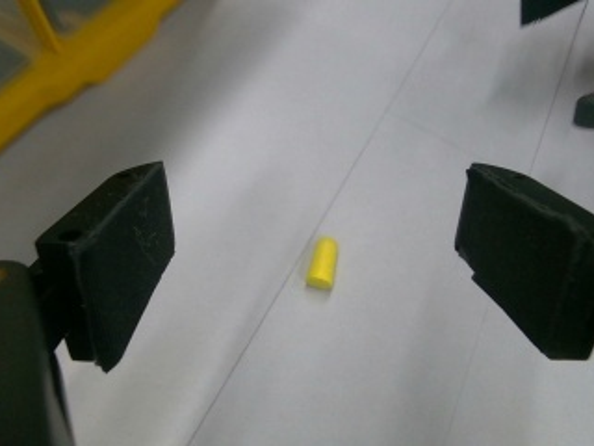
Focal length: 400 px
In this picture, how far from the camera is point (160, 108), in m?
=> approximately 0.227m
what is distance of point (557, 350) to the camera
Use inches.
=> approximately 3.1in
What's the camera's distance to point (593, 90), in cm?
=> approximately 28.3cm
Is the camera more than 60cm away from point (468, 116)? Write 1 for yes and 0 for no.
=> 0
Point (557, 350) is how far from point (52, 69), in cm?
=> approximately 23.6cm
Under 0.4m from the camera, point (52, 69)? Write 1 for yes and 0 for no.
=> 1
